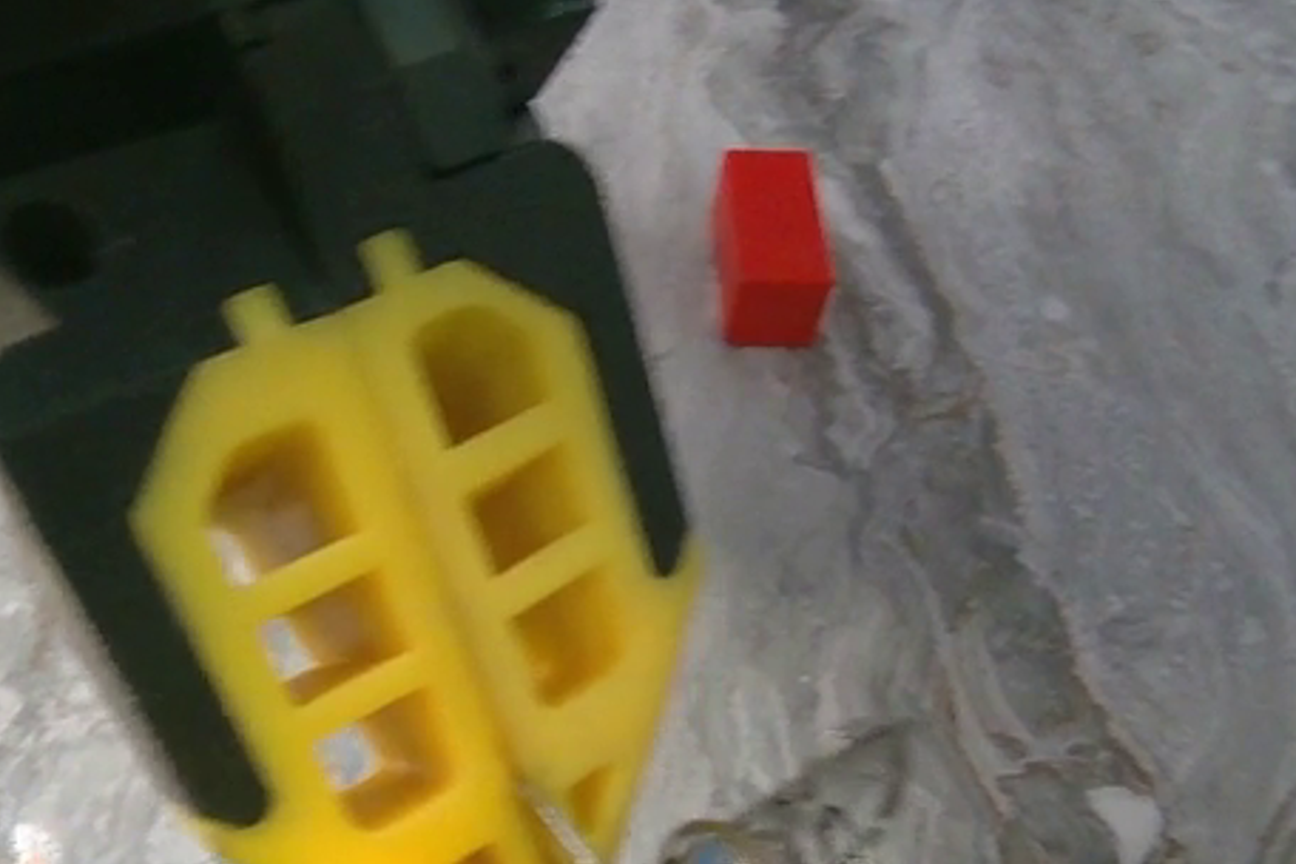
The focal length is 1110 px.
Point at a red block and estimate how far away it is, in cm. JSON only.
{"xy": [774, 245], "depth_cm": 34.1}
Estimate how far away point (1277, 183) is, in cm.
41.2
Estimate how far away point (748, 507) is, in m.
0.328
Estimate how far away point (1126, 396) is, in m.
0.356
